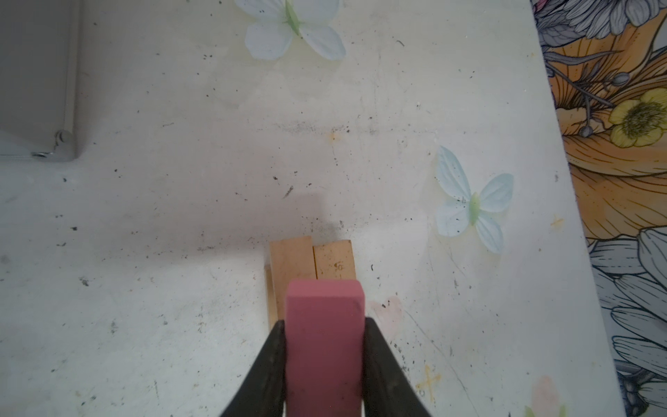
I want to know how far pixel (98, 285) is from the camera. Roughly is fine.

Approx. 14 centimetres

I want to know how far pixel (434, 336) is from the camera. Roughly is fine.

Approx. 20 centimetres

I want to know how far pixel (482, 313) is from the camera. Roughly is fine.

Approx. 22 centimetres

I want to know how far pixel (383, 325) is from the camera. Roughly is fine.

Approx. 19 centimetres

